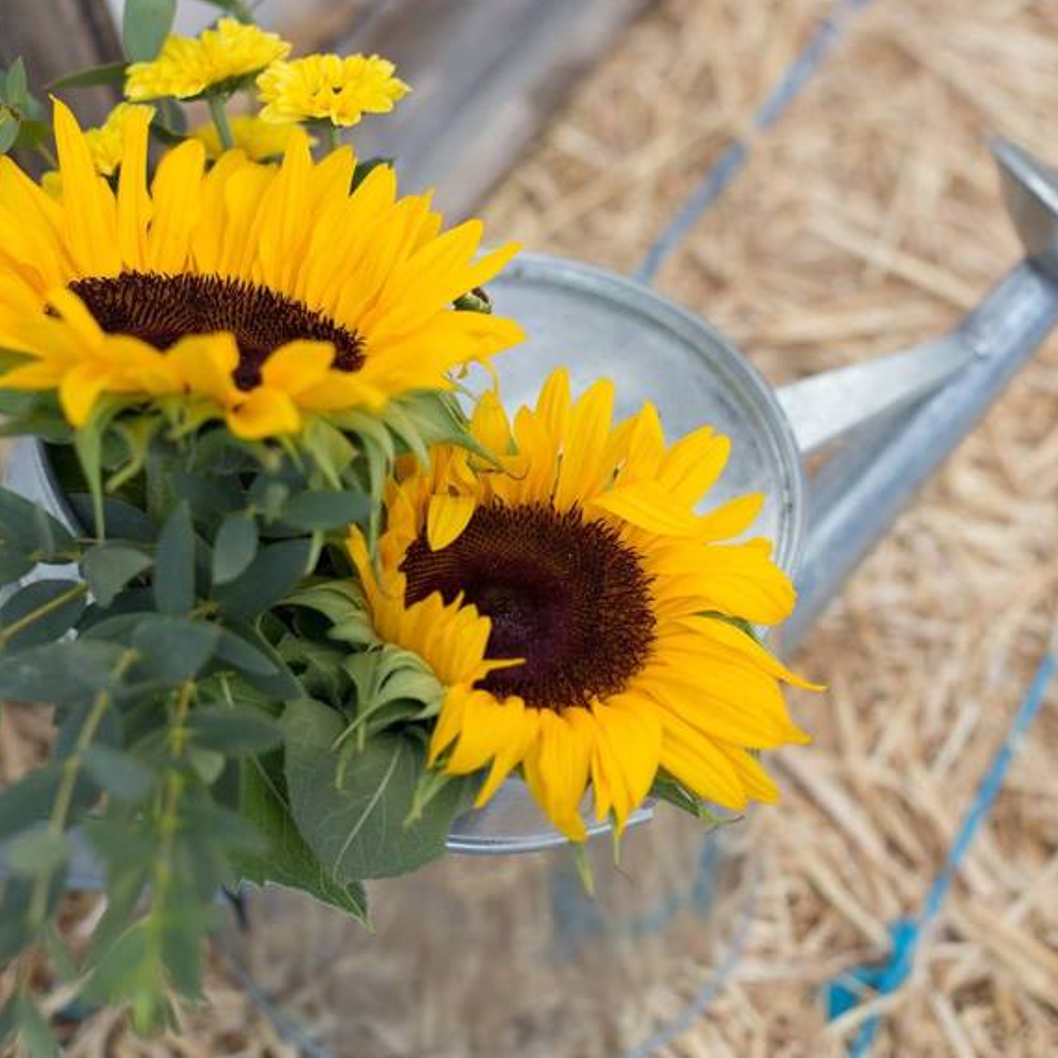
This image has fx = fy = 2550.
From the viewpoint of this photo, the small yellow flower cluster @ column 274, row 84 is 59.9 cm away.
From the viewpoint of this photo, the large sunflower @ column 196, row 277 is 59.0 cm away.
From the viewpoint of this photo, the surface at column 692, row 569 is 59.7 cm away.
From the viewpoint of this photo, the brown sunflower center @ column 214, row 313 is 58.5 cm away.
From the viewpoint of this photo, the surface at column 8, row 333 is 53.6 cm away.
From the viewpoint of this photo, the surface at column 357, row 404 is 54.1 cm away.
